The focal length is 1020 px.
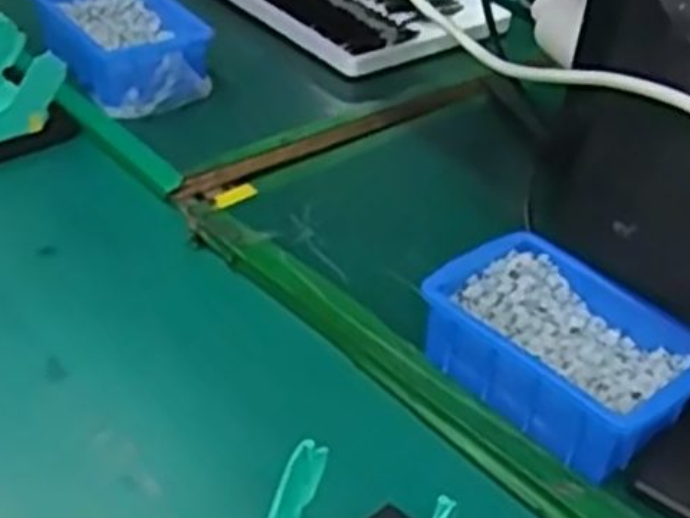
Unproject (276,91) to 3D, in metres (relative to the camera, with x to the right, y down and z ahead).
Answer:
(-0.057, -0.140, 0.856)

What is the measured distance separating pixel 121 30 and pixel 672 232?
526 mm

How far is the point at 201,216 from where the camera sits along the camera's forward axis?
705mm

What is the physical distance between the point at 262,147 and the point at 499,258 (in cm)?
24.8

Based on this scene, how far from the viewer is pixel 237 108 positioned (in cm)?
84.7

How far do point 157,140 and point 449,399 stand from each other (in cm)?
37.3

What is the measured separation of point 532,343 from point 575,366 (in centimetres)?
3.1

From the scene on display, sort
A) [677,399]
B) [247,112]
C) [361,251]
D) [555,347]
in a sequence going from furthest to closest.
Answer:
1. [247,112]
2. [361,251]
3. [555,347]
4. [677,399]

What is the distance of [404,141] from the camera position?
2.609ft

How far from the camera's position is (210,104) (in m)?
0.838

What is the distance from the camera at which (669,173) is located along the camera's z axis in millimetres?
525

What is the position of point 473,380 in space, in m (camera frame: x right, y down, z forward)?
(0.073, 0.069, 0.575)

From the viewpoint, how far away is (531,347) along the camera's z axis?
0.572 metres

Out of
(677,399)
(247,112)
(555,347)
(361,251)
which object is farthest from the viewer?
(247,112)

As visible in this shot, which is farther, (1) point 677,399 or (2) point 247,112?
(2) point 247,112

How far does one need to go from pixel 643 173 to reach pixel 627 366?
107 millimetres

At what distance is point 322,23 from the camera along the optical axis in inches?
36.77

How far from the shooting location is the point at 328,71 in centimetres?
88.8

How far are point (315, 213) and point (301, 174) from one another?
0.115ft

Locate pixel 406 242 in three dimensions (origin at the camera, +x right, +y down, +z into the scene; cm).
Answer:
(4.7, -1.3, 78.8)

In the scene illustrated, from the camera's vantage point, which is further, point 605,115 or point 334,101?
point 334,101

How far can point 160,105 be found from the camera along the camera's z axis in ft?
2.656

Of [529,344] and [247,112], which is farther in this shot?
[247,112]
